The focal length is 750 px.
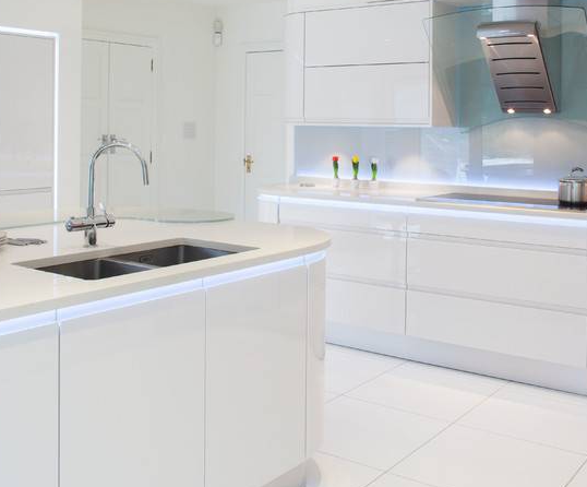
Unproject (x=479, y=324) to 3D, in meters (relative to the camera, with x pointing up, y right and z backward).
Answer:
(-0.45, 1.03, -4.18)

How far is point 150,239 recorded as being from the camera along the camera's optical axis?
272cm

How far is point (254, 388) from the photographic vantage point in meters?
2.54

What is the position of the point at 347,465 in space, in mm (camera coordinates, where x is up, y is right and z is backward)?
(-899, 221, -3130)

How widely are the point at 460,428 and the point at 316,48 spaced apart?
2.66 meters

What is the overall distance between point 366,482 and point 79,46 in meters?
3.89

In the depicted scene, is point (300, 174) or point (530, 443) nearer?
point (530, 443)

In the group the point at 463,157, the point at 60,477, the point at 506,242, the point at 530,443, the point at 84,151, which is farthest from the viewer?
the point at 84,151

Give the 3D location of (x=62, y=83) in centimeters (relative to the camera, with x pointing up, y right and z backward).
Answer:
(116, -167, -542)

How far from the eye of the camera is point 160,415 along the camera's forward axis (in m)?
2.20

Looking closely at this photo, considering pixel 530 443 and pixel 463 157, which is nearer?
pixel 530 443

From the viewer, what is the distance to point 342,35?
4838mm

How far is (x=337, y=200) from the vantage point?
15.2 feet

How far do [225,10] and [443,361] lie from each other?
4029mm

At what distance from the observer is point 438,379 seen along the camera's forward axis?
13.9ft

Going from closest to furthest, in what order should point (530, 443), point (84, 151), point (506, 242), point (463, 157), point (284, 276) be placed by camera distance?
point (284, 276) → point (530, 443) → point (506, 242) → point (463, 157) → point (84, 151)

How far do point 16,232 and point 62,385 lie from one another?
1.13m

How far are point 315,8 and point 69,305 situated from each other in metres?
3.54

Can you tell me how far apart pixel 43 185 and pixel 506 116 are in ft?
10.6

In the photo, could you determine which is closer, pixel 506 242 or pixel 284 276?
pixel 284 276

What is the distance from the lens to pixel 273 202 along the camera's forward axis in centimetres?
497

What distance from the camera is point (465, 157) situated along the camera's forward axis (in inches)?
188

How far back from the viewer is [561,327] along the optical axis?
3908 mm
